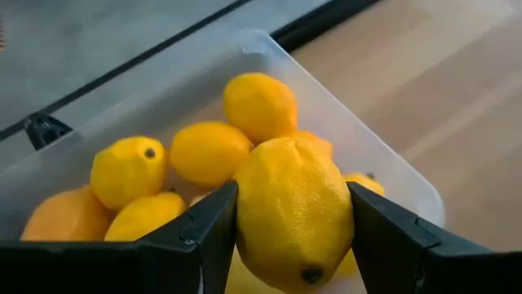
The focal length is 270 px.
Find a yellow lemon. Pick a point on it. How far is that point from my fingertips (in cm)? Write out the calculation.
Where the fingertips would meet: pixel (287, 195), depth ≈ 11.0 cm
Yellow lemon: pixel (210, 147), depth ≈ 18.9 cm
Forward = object depth - fingertip depth = 18.9 - 11.0 = 7.9 cm
Right of the fingertips ≈ -4.8 cm
Down from the fingertips ≈ -2.1 cm
Distance = sqrt(forward^2 + right^2 + down^2) = sqrt(7.9^2 + (-4.8)^2 + (-2.1)^2) = 9.5 cm
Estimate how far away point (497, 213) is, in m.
0.186
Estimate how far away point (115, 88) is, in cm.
149.1
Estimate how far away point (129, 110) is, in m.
0.206
